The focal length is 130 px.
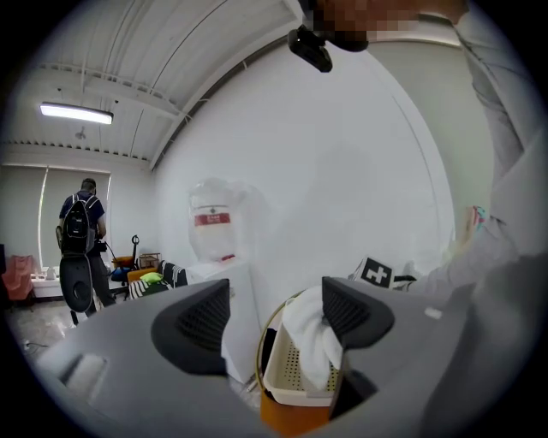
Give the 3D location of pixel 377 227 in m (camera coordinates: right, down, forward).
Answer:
(0.388, 0.041, 0.427)

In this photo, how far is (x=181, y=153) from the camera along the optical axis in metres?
1.418

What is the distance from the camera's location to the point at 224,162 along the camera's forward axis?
0.886 metres

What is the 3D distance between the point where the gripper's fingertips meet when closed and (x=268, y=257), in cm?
58.3

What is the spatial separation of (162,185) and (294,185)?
2.558 meters

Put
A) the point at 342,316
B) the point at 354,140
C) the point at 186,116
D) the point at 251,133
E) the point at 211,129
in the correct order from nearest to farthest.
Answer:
the point at 342,316, the point at 354,140, the point at 251,133, the point at 211,129, the point at 186,116

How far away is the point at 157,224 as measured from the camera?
197.3cm

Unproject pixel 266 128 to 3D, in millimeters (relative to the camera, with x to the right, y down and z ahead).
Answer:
(-64, -548, 703)

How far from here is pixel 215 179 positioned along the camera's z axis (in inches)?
26.04

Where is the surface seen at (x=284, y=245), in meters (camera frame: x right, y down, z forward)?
(0.037, 0.140, 0.622)

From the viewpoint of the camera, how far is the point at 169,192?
1.570 m

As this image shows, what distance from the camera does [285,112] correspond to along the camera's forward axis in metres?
0.640

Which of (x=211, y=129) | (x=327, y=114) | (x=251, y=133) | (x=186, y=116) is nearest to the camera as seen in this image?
(x=327, y=114)

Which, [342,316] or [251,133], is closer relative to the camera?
[342,316]

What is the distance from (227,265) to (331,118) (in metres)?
0.912

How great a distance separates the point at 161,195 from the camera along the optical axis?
6.094 feet

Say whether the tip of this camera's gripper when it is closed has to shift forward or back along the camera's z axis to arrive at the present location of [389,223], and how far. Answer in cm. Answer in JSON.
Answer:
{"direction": "forward", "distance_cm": 29.5}

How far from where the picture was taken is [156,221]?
6.743ft

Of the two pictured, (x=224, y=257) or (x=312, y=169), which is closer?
(x=312, y=169)

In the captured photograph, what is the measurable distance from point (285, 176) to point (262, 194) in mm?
161

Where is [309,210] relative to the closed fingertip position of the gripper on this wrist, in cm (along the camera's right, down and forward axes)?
(13.7, -8.7, 45.7)

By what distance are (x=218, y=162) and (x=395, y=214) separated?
3.731 feet

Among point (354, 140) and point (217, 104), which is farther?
point (217, 104)

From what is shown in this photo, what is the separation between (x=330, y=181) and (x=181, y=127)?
239.9cm

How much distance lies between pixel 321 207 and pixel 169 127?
7.955 ft

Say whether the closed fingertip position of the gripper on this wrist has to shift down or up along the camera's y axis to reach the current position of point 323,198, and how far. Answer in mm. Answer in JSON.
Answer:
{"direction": "up", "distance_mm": 138}

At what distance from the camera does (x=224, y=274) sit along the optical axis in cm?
57.4
